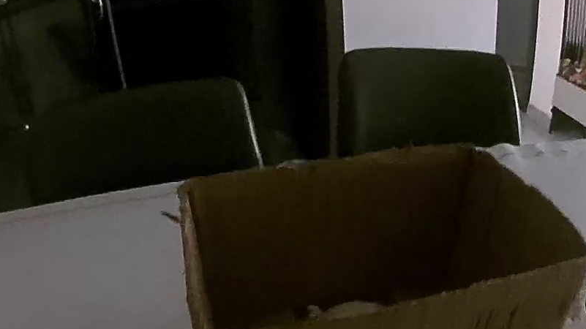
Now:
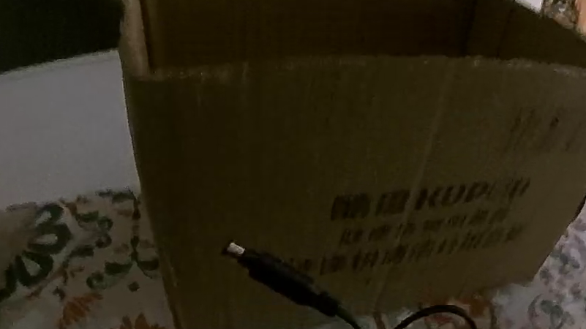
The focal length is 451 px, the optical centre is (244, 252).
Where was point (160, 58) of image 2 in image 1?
[208, 244]
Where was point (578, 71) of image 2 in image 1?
[533, 272]
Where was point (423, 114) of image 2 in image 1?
out of view
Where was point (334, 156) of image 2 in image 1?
out of view
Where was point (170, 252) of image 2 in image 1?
out of view
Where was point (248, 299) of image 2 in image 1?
out of view
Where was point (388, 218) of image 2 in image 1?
out of view
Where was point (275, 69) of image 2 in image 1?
out of view
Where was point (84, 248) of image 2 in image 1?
out of view
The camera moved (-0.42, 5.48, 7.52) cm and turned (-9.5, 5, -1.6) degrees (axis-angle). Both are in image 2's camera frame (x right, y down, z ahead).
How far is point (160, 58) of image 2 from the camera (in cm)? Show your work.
Match in image 1: (208, 244)
Lens distortion: too large to triangulate
Estimated depth ≈ 25.0 cm
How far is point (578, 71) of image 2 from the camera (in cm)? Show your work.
Match in image 1: (533, 272)
Lens distortion: too large to triangulate
Estimated depth ≈ 13.5 cm
